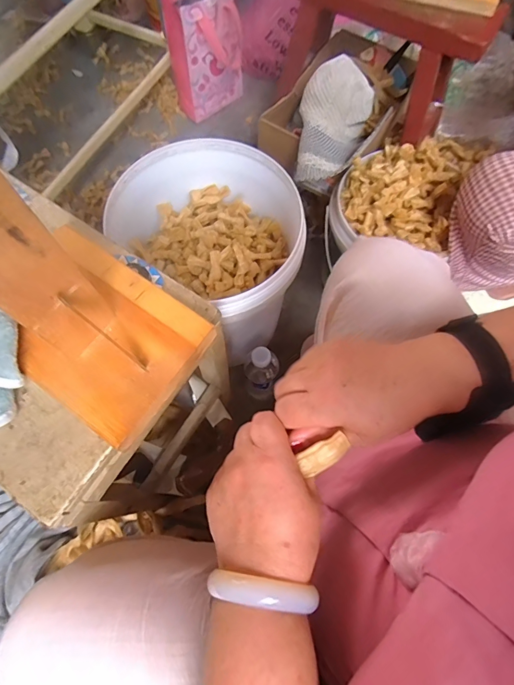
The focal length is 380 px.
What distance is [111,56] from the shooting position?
1.219 m

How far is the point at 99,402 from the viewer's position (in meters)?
0.339

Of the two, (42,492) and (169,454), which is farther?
(169,454)

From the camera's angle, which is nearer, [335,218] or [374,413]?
[374,413]

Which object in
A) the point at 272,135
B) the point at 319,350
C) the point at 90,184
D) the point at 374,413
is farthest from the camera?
the point at 90,184

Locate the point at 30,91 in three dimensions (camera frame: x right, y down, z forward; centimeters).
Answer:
(-69.7, -77.1, 117.4)

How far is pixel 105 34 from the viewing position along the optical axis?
1.239 metres

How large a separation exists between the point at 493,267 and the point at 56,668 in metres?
0.763

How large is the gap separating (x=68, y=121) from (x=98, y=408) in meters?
1.157

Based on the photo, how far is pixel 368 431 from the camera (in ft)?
0.879

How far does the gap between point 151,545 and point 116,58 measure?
1.437 meters

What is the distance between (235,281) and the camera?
611mm

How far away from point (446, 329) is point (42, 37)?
91.5 cm

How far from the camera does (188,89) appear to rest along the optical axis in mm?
1039

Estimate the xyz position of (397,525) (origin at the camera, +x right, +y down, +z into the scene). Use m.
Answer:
(0.096, 0.125, 0.261)

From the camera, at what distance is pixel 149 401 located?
1.120 feet

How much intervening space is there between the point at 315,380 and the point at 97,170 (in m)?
1.017

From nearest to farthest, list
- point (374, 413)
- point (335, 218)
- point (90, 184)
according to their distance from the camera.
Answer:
point (374, 413) < point (335, 218) < point (90, 184)

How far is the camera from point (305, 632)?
226mm

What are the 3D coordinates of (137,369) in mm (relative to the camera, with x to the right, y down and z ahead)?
(-109, 24, 347)

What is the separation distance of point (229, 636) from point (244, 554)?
43mm

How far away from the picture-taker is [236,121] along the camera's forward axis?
3.803ft

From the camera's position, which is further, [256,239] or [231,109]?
[231,109]
